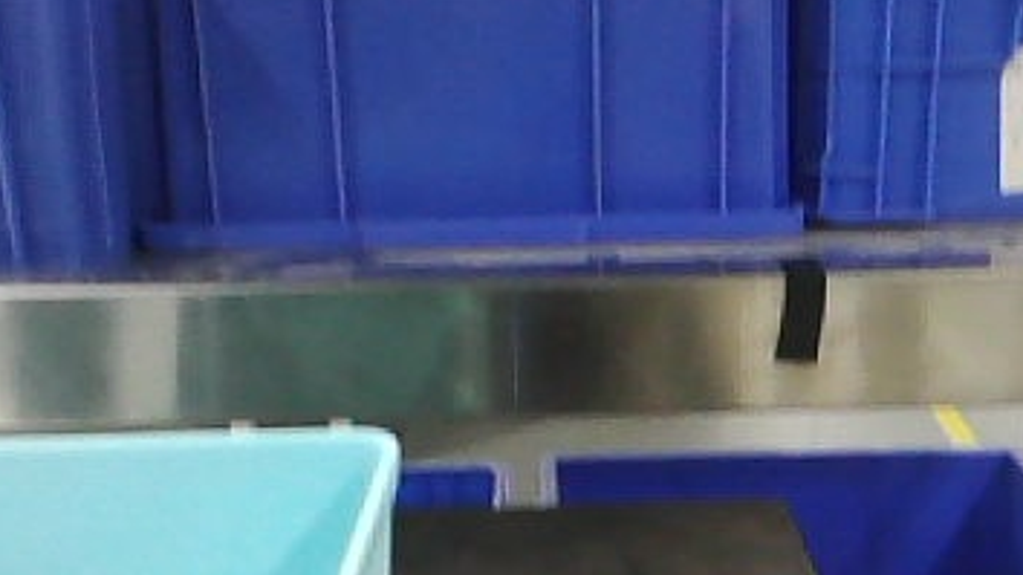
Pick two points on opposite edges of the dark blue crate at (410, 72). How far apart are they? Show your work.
Real span: about 32.4 cm
Endpoints: (165, 78), (783, 64)
Apparent span = sqrt((783 - 165)^2 + (78 - 64)^2) = 618 px
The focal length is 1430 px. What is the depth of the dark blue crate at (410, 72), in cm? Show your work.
Distance = focal length * real span / apparent span = 1430 * 32.4 / 618 = 75.0 cm
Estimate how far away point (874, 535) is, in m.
1.447
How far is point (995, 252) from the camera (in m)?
0.663
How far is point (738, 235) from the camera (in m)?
0.766
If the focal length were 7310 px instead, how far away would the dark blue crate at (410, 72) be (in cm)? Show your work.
Distance = focal length * real span / apparent span = 7310 * 32.4 / 618 = 383.2 cm
